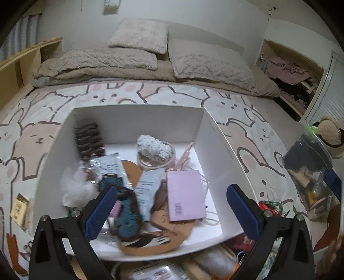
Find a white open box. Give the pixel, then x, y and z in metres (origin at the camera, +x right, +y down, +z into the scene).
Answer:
(223, 148), at (0.100, 0.002, 0.235)

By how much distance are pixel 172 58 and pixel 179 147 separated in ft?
2.327

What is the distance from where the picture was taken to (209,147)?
28.3 centimetres

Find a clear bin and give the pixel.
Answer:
(311, 172)

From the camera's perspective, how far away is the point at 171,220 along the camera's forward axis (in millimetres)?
194

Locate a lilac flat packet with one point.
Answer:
(185, 198)

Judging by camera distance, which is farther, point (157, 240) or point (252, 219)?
point (157, 240)

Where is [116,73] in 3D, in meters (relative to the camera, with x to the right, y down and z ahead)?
(-0.293, -0.404, 0.592)

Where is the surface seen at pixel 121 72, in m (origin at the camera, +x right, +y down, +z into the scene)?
(-0.269, -0.409, 0.599)

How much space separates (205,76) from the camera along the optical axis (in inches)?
28.30

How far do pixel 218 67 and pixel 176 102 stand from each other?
497 mm

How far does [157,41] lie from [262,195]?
0.961 metres

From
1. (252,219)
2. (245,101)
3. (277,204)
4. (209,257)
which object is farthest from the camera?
(245,101)

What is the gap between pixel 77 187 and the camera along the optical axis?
0.148 m

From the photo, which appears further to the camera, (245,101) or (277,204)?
(245,101)

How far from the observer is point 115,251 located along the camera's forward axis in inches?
6.32

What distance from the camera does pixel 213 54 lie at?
2.399ft

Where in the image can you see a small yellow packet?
(19, 208)

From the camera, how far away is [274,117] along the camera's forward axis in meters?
0.662

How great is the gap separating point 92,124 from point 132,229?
0.223 metres

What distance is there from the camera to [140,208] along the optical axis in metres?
0.191
